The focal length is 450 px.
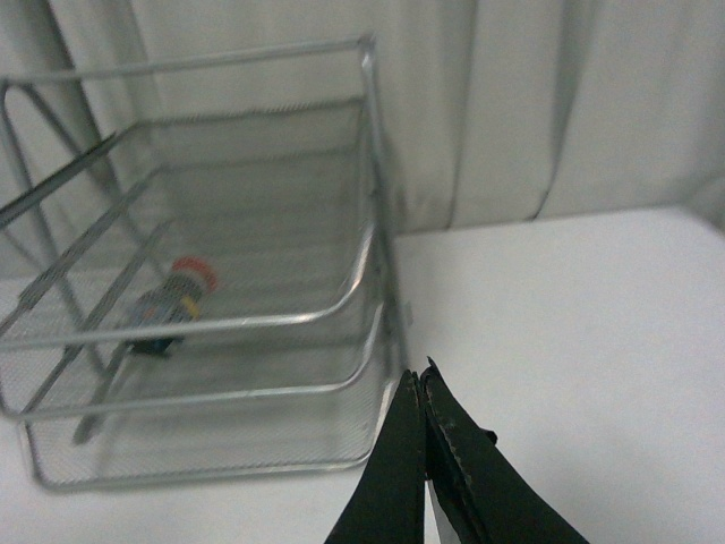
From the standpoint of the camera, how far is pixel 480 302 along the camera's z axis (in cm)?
48.3

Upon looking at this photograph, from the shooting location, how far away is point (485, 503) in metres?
0.061

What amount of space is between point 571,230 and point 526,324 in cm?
19.9

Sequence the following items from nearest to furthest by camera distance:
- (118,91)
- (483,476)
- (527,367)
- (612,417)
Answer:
(483,476) < (612,417) < (527,367) < (118,91)

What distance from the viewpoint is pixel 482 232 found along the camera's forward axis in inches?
23.53

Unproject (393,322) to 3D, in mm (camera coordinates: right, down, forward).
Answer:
(27, 40, 398)

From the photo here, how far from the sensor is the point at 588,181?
564 mm

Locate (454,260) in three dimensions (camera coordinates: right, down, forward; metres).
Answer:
(0.112, -0.021, 0.552)

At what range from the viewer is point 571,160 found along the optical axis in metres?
0.542

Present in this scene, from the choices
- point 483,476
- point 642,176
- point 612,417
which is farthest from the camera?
point 642,176

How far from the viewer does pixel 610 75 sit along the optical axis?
0.478 metres

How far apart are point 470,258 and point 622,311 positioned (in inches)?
6.82

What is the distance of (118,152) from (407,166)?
32.5 centimetres

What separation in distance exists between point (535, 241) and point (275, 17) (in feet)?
1.279

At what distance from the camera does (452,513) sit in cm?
7.2

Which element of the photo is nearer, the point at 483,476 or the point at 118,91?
the point at 483,476

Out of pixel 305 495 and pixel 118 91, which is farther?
pixel 118 91

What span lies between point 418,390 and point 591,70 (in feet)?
1.670

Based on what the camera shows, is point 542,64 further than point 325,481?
Yes

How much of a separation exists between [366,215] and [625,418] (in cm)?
26.6

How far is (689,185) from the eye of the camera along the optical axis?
57.1cm

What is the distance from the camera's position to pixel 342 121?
491mm

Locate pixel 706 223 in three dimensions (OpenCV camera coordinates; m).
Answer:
(0.427, -0.067, 0.555)
